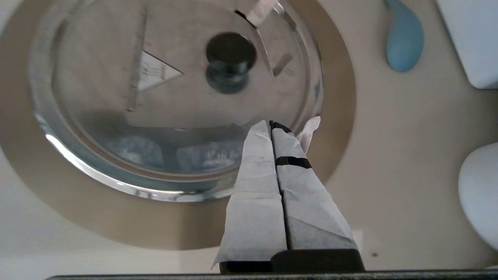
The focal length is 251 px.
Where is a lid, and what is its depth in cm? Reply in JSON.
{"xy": [175, 97], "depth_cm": 21.2}
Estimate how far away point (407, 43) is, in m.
0.251
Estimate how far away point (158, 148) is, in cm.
19.6
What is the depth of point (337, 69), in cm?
24.3
